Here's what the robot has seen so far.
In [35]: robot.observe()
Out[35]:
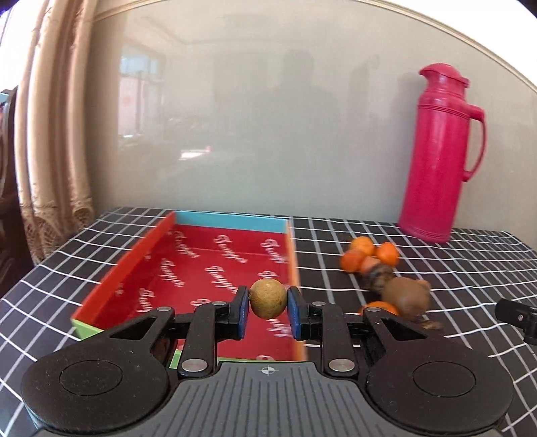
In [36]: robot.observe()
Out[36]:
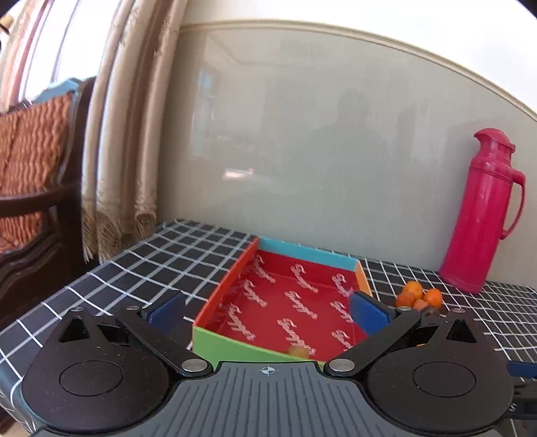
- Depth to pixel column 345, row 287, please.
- About 15.2 inches
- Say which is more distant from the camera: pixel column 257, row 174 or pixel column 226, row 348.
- Pixel column 257, row 174
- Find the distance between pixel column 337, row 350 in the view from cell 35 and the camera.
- About 2.7 inches
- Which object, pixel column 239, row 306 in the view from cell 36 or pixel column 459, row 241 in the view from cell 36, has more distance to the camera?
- Pixel column 459, row 241 in the view from cell 36
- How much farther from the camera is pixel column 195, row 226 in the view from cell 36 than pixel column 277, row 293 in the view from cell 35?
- 17.1 inches
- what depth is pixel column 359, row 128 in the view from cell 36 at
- About 20.1 inches
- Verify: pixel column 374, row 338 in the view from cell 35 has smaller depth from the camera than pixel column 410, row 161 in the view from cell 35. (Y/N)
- Y
